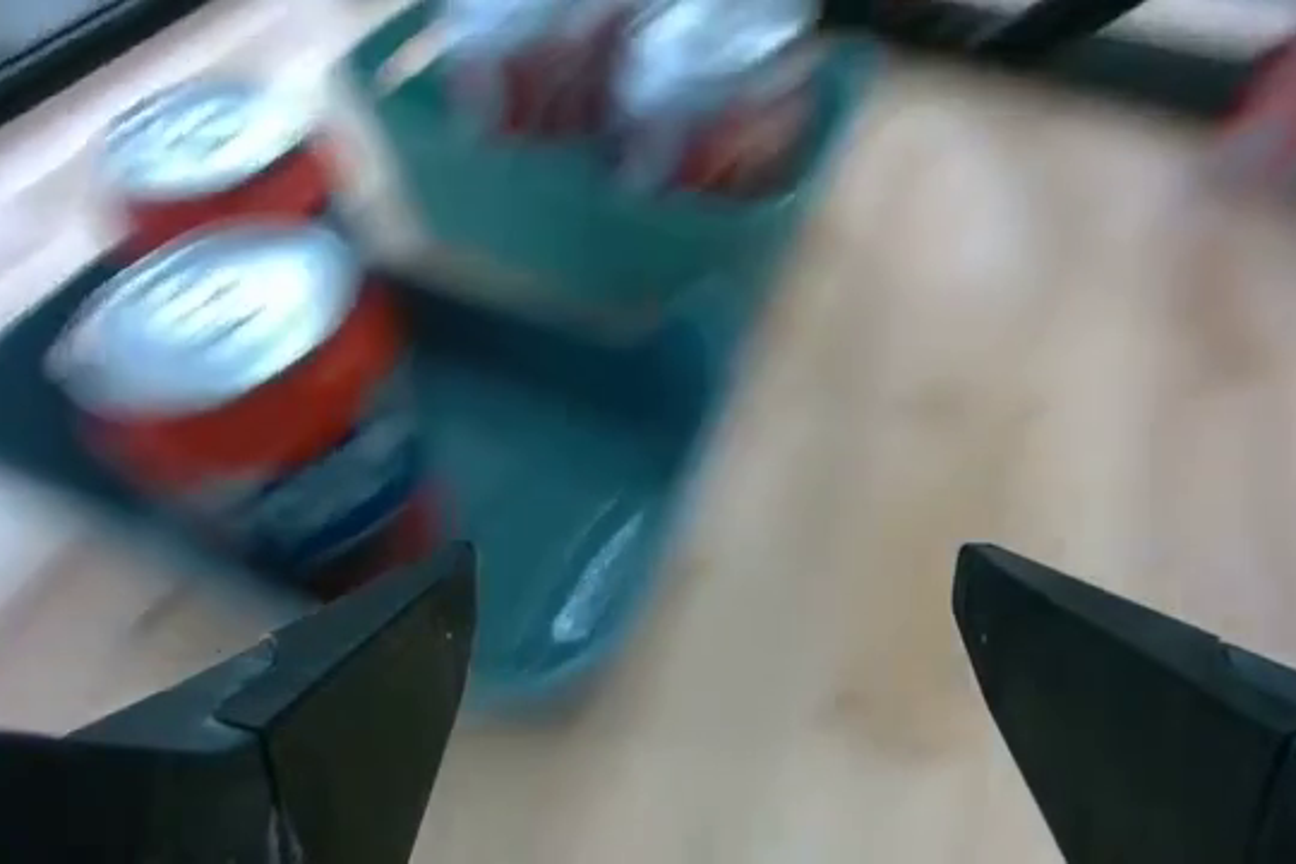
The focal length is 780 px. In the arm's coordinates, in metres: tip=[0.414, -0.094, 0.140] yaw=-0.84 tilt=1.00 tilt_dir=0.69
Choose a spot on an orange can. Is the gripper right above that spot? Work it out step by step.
Orange can: pixel (219, 157)
Where the gripper would land: (657, 807)
Gap right in the picture ≈ -0.121 m
Gap up in the picture ≈ 0.127 m
Picture right, in the arm's axes = (cos(yaw), sin(yaw)) = (cos(-0.84), sin(-0.84)) = (0.667, -0.745)
Picture up, in the arm's axes = (-sin(yaw), cos(yaw)) = (0.745, 0.667)
Move = gap right × picture right + gap up × picture up = -0.121 × (0.667, -0.745) + 0.127 × (0.745, 0.667) = (0.014, 0.175) m
New position = tip + move = (0.414, -0.094) + (0.014, 0.175) = (0.428, 0.081) m
Length of the move = √(0.014² + 0.175²) = 0.176 m
Lined up (within 0.02 m)? 0.176 ≥ 0.02, so no
